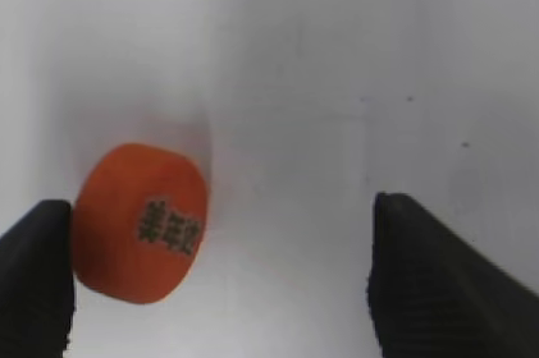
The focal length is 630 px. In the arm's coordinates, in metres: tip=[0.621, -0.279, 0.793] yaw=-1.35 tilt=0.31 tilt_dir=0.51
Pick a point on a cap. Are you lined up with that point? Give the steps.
Cap: at (140, 223)
Going straight down, the gripper lands at: (228, 225)
Error right in the picture ≈ -0.015 m
Error up in the picture ≈ 0.008 m
Picture right, in the arm's axes = (cos(yaw), sin(yaw)) = (cos(-1.35), sin(-1.35)) = (0.219, -0.976)
Picture up, in the arm's axes = (-sin(yaw), cos(yaw)) = (0.976, 0.219)
Move = error right × picture right + error up × picture up = -0.015 × (0.219, -0.976) + 0.008 × (0.976, 0.219) = (0.005, 0.016) m
Target = tip + move = (0.621, -0.279) + (0.005, 0.016) = (0.626, -0.263) m
Length of the move = √(0.005² + 0.016²) = 0.017 m
Lined up (within 0.02 m)? 0.017 < 0.02, so yes
